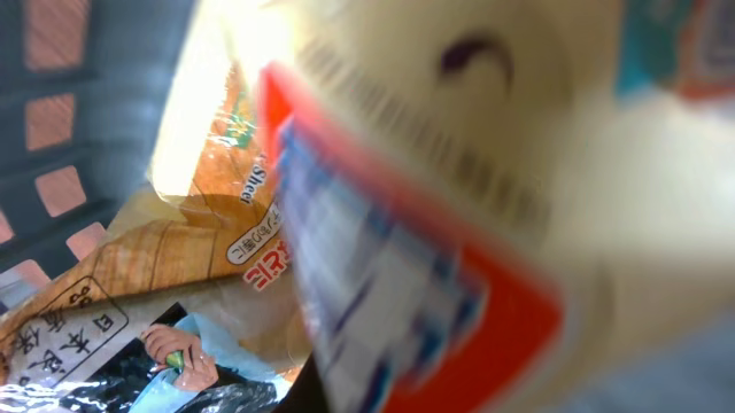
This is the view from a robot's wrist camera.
Operator: If I'm looking through this camera, how far away is pixel (95, 90)?
Robot: It's about 10.5 cm away.
Operator: How far are pixel (18, 209) and pixel (45, 234) from each other?
Robot: approx 1.2 cm
Operator: Which object, pixel (45, 234) or pixel (95, 59), has more distance to the camera?
Robot: Pixel (45, 234), by depth.
Operator: Check whether the distance from the camera to pixel (32, 254) is below 20 cm. (Y/N)
Robot: Y
Operator: Nearer to camera: pixel (18, 209), or pixel (314, 378)?
Robot: Should be pixel (314, 378).
Operator: Pixel (148, 71) is less than 6 cm from camera, true? (Y/N)
Robot: N
